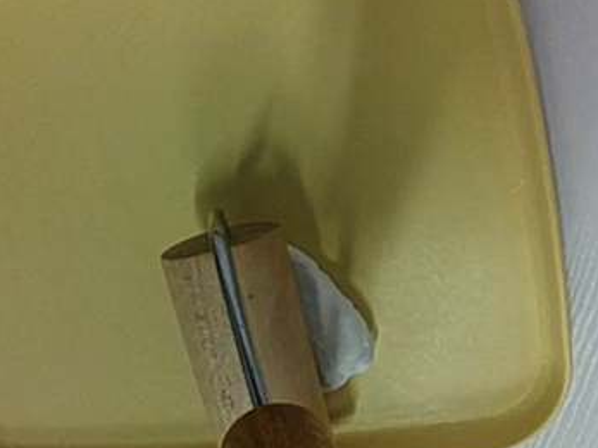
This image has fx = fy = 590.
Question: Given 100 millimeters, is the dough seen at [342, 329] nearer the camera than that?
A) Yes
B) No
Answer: B)

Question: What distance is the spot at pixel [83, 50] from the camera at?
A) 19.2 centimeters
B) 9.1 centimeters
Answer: A)

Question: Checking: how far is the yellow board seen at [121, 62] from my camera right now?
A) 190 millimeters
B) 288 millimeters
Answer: A)

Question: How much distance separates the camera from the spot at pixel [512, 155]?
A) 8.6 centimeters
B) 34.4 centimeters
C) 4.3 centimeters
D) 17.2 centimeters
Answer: D)

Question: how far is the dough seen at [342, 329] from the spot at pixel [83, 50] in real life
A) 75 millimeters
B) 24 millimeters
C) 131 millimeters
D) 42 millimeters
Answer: C)

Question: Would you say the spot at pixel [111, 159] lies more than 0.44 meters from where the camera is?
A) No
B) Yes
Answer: A)

